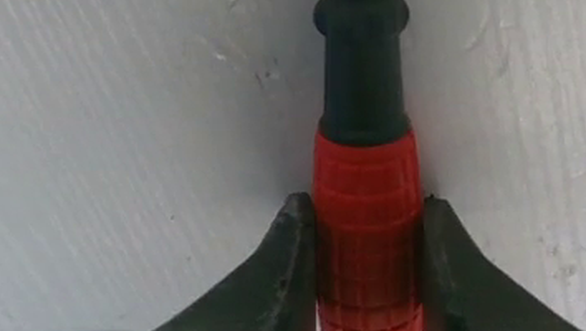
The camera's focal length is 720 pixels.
Operator: What's the depth of the surface at [462, 181] in this frame? Use millimeters.
Robot: 147
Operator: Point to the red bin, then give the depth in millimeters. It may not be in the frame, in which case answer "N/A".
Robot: N/A
